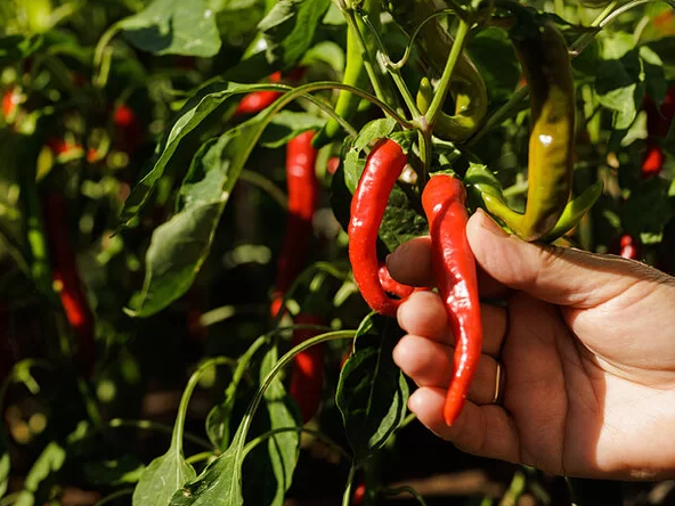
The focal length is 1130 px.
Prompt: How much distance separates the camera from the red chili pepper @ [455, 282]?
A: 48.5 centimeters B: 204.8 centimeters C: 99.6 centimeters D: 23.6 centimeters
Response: A: 48.5 centimeters

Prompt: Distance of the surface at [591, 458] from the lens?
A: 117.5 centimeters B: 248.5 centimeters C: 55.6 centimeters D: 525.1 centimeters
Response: C: 55.6 centimeters

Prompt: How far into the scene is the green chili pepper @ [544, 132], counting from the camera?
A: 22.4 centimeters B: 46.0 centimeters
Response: B: 46.0 centimeters

